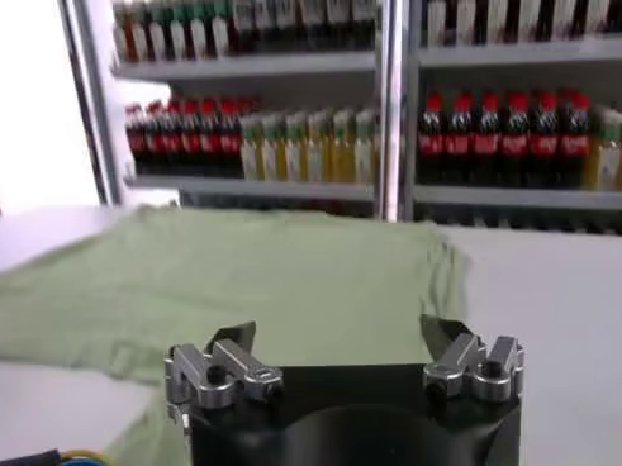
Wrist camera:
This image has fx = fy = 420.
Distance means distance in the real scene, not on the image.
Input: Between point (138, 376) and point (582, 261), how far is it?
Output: 17 inches
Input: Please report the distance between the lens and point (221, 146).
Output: 39 inches
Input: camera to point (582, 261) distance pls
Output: 17 inches
